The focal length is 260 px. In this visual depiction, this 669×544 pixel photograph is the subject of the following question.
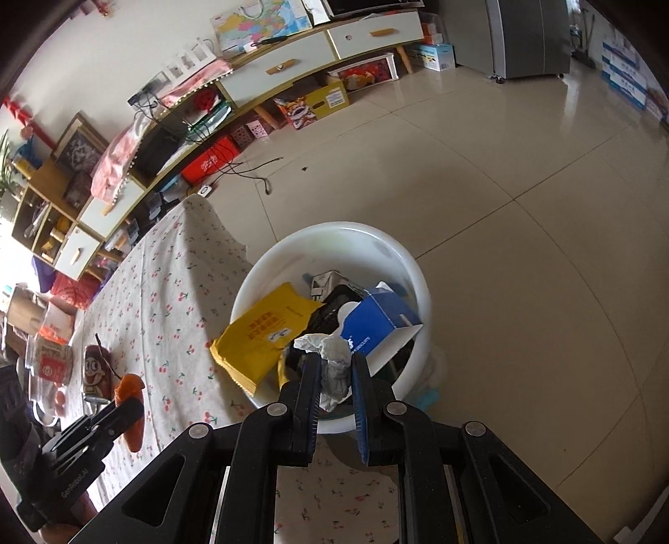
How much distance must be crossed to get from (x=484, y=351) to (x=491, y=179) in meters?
0.460

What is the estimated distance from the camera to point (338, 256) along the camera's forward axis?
0.896ft

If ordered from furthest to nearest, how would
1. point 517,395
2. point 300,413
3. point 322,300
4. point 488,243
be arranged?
point 488,243 → point 517,395 → point 322,300 → point 300,413

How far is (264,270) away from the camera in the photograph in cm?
25.8

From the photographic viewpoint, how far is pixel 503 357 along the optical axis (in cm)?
40.6

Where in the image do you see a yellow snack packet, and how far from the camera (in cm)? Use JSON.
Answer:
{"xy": [268, 331], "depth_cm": 23.8}

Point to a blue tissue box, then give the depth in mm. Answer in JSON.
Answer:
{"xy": [381, 324], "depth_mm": 180}

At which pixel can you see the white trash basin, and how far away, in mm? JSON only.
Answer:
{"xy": [412, 268], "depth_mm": 194}

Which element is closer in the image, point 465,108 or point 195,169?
point 465,108

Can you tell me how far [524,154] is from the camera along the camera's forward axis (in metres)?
0.549

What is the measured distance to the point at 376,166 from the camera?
0.694 metres

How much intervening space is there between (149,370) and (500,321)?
58.2cm

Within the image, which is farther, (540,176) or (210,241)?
(540,176)

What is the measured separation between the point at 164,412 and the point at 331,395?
228mm

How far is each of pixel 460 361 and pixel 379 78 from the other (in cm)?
127.0

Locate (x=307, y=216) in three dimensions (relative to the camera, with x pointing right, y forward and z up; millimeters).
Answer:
(-82, 695, 218)

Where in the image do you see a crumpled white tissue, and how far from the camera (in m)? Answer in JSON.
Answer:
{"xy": [333, 364], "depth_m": 0.105}

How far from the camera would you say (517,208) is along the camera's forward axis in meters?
0.501

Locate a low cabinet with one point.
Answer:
(301, 55)

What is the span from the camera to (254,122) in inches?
37.16

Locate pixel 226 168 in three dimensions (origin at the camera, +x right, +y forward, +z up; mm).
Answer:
(-503, 1004, 581)

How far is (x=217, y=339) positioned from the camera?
0.222 m
